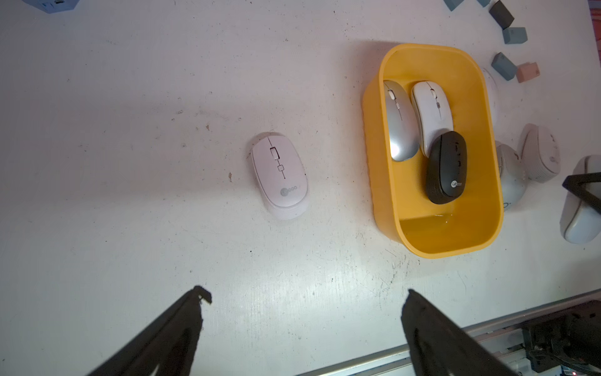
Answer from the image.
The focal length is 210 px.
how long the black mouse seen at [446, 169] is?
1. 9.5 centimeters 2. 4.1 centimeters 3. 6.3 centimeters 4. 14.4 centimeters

1

